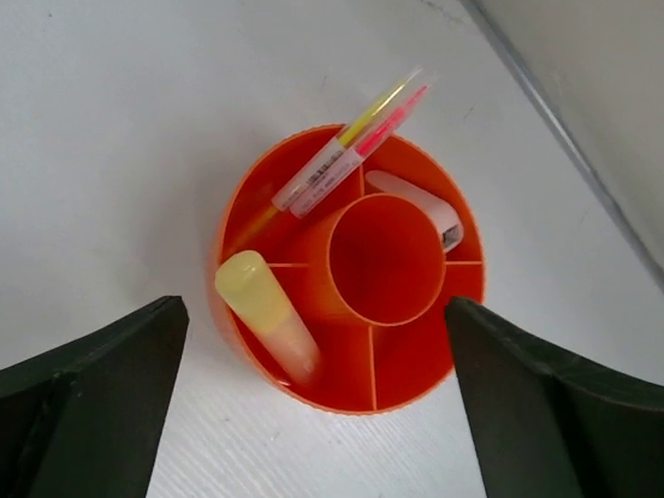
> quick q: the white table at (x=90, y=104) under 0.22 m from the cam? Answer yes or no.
no
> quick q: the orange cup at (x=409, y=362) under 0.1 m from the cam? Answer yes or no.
no
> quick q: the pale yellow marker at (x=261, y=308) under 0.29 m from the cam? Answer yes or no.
yes
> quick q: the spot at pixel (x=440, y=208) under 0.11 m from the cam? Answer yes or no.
no
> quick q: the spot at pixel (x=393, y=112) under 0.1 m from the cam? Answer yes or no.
no
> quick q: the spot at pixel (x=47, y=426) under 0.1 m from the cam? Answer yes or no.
yes
